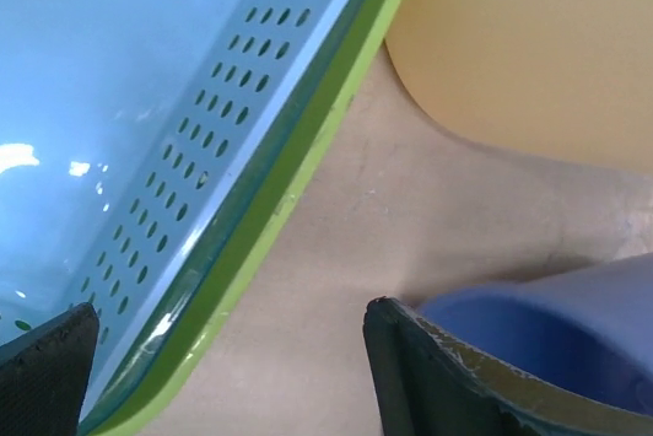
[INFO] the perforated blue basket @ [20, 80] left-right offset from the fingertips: left 10.2 cm
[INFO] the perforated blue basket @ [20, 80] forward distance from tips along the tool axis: 12.2 cm
